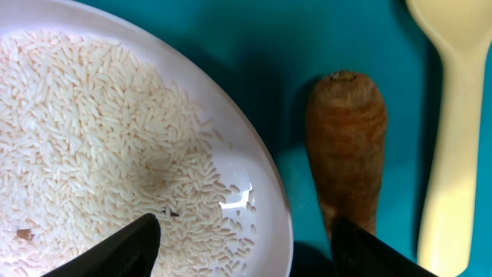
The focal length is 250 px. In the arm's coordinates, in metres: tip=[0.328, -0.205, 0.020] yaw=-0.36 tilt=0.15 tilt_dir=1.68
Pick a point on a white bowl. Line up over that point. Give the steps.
White bowl: pixel (244, 165)
Going straight down, the gripper lands at: (246, 204)
Error right in the image ≈ -0.001 m
Error up in the image ≈ 0.019 m
Image right, in the arm's axes = (cos(yaw), sin(yaw)) = (cos(-0.36), sin(-0.36)) = (0.936, -0.352)
Image up, in the arm's axes = (-sin(yaw), cos(yaw)) = (0.352, 0.936)
Move = error right × image right + error up × image up = -0.001 × (0.936, -0.352) + 0.019 × (0.352, 0.936) = (0.006, 0.018) m
Goal = tip + move = (0.328, -0.205) + (0.006, 0.018) = (0.334, -0.187) m
Length of the move = √(0.006² + 0.018²) = 0.019 m
Lined up already (within 0.02 m)? 0.019 < 0.02, so yes
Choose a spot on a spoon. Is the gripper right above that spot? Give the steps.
Spoon: pixel (453, 20)
Going straight down, the gripper lands at: (246, 204)
Error right in the image ≈ 0.066 m
Error up in the image ≈ 0.073 m
Image right, in the arm's axes = (cos(yaw), sin(yaw)) = (cos(-0.36), sin(-0.36)) = (0.936, -0.352)
Image up, in the arm's axes = (-sin(yaw), cos(yaw)) = (0.352, 0.936)
Move = error right × image right + error up × image up = 0.066 × (0.936, -0.352) + 0.073 × (0.352, 0.936) = (0.087, 0.045) m
Goal = tip + move = (0.328, -0.205) + (0.087, 0.045) = (0.415, -0.160) m
Length of the move = √(0.087² + 0.045²) = 0.098 m
Lined up (within 0.02 m)? 0.098 ≥ 0.02, so no
